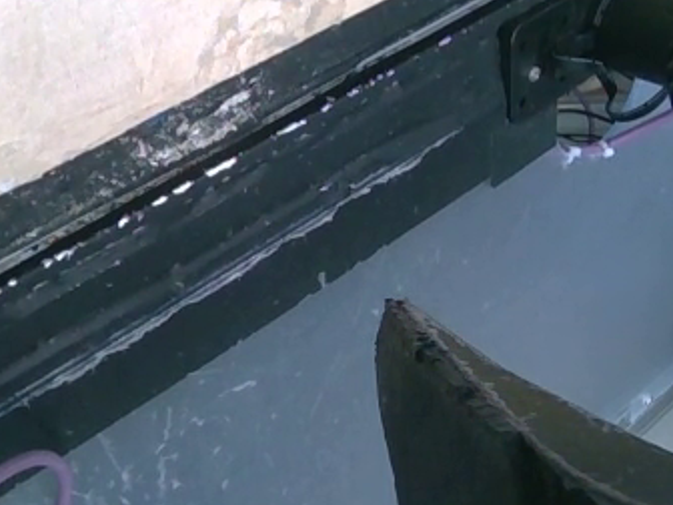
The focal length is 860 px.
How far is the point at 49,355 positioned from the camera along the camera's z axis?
40.1 centimetres

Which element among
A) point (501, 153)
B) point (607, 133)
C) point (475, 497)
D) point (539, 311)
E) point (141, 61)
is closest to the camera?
point (475, 497)

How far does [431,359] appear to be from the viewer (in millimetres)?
116

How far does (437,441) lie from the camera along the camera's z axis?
0.112 meters

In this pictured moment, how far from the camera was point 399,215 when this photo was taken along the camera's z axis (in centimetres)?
53.2

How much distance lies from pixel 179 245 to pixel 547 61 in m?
0.277

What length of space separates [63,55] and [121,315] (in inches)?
5.42

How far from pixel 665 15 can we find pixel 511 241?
18.3 cm

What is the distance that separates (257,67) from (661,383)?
2.307ft

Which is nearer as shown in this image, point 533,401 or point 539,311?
point 533,401

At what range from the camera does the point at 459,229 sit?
58.3 centimetres

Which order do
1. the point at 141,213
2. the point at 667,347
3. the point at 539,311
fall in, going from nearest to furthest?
the point at 141,213, the point at 539,311, the point at 667,347

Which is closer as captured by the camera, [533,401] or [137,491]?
[533,401]

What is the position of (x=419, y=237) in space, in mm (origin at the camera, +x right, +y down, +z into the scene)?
(50, -10, 556)

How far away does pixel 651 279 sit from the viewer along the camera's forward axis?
32.53 inches

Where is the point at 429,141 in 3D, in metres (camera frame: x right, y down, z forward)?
(0.054, -0.067, 0.519)

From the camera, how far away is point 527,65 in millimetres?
547

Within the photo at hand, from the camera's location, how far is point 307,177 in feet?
1.532

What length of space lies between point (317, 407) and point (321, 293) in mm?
90

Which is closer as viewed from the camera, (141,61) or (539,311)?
(141,61)

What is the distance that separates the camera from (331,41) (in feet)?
1.444

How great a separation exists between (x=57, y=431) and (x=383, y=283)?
0.731ft

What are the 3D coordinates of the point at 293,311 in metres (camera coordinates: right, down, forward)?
(-0.026, 0.033, 0.504)
